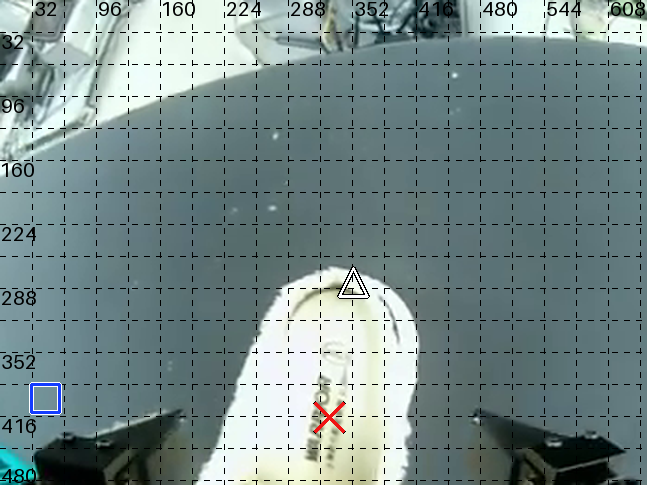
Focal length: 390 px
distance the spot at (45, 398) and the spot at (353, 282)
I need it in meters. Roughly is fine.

0.36 m.

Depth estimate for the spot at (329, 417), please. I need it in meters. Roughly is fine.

0.19 m.

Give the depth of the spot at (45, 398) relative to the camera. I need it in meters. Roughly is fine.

0.31 m.

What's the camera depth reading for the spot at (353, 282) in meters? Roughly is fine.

0.18 m.

